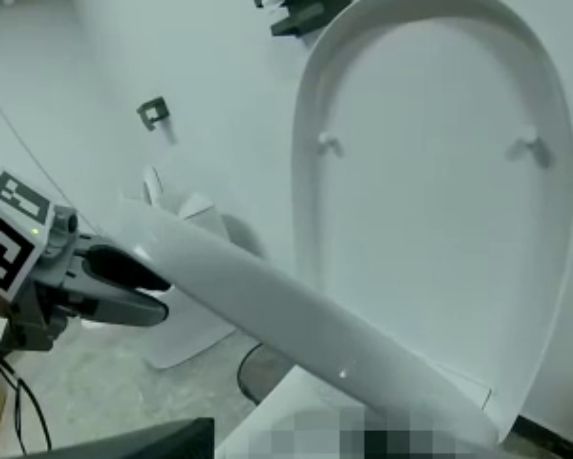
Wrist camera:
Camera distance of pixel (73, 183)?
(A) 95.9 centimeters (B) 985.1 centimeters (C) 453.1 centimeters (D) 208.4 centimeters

(D) 208.4 centimeters

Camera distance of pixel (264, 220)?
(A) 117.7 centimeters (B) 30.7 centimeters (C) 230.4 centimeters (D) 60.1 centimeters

(A) 117.7 centimeters

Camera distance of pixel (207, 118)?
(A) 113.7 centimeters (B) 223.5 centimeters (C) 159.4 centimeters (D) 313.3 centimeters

(A) 113.7 centimeters

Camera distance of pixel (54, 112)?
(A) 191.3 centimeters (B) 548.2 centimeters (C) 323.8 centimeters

(A) 191.3 centimeters

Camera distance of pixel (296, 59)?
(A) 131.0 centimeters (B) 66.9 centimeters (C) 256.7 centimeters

(B) 66.9 centimeters

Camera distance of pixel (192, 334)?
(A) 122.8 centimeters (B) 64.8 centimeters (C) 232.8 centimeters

(A) 122.8 centimeters

